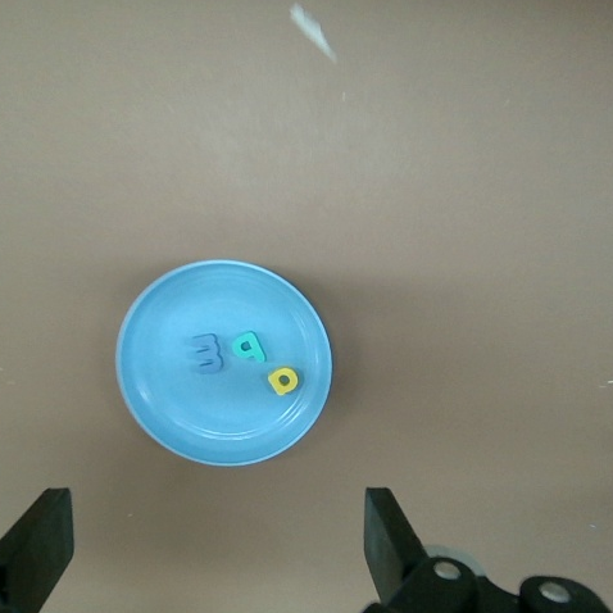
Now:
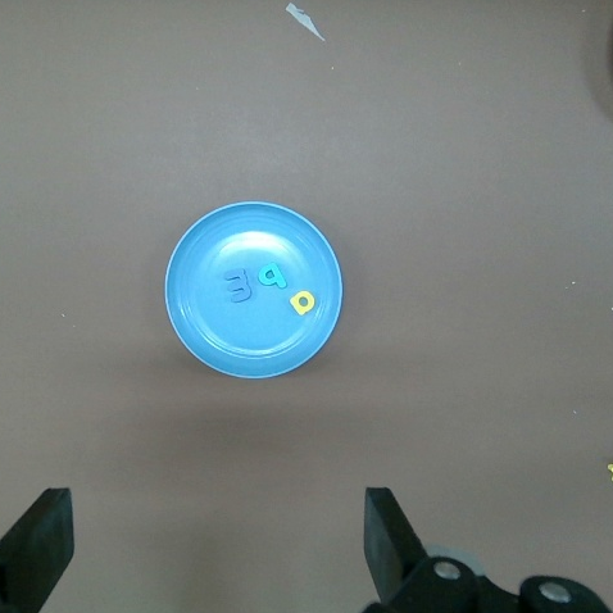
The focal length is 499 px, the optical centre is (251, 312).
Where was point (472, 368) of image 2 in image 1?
[477, 468]
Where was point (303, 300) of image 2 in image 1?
[284, 379]
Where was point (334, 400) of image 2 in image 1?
[311, 491]
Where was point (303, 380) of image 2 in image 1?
[277, 466]
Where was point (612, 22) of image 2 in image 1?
out of view
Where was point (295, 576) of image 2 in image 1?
out of view
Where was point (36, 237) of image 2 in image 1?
out of view
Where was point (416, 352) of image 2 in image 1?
[413, 445]
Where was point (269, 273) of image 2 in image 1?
[245, 345]
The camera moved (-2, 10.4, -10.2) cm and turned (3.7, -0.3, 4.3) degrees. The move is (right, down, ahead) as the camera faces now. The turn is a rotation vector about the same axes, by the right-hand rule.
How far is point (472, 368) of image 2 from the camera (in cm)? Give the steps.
Same point in image 1: (477, 468)
Lens distortion: small
Corrected for the turn = (477, 468) rotated by (-3.7, 0.3, -4.3) degrees = (498, 486)
Shift in y = 486 - 368 = 118 px
Pixels from centre = 486 - 312 = 174 px
Depth = (focal length * move down - pixels from centre * move ahead) / shift = (499 * 10.4 - 174 * (-10.2)) / 118 = (5189.6 - (-1774.8)) / 118 = 6964.4 / 118 = 59.0 cm
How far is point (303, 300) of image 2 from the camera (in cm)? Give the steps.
Same point in image 1: (284, 379)
Lens distortion: small
Corrected for the turn = (284, 379) rotated by (-3.7, 0.3, -4.3) degrees = (293, 409)
Shift in y = 409 - 300 = 109 px
Pixels from centre = 409 - 312 = 97 px
Depth = (focal length * move down - pixels from centre * move ahead) / shift = (499 * 10.4 - 97 * (-10.2)) / 109 = (5189.6 - (-989.4)) / 109 = 6179 / 109 = 56.7 cm
